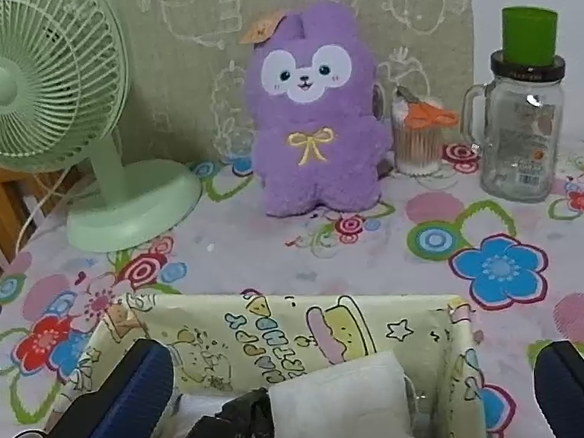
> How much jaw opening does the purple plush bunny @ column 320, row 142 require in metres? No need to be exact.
Approximately 0.12 m
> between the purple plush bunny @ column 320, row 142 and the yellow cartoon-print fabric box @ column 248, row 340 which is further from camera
The purple plush bunny
